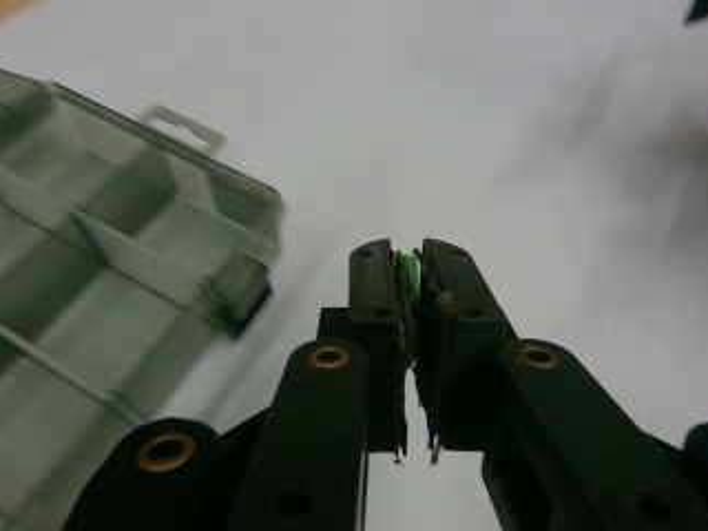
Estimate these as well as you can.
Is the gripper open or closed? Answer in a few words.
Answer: nearly closed
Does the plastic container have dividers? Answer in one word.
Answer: yes
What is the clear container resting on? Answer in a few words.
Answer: a white surface
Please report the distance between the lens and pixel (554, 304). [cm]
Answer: Approximately 22.7 cm.
